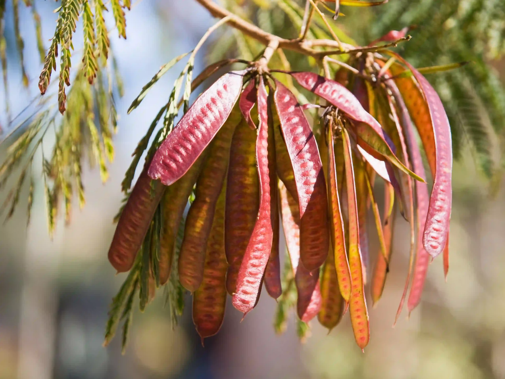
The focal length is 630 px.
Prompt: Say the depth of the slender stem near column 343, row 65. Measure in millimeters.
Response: The slender stem near column 343, row 65 sits 422 mm from the camera.

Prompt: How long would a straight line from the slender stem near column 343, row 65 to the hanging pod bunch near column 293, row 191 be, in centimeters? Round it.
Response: The actual distance between the slender stem near column 343, row 65 and the hanging pod bunch near column 293, row 191 is close to 11 cm.

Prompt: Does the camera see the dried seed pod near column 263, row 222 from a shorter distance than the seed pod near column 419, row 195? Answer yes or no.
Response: yes

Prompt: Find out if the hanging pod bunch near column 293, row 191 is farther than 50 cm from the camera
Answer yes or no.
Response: no

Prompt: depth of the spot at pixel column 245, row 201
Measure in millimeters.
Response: Along the camera's viewing axis, the spot at pixel column 245, row 201 is 356 mm out.

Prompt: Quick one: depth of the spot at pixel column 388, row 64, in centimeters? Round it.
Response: In this image, the depth of the spot at pixel column 388, row 64 is roughly 42 cm.

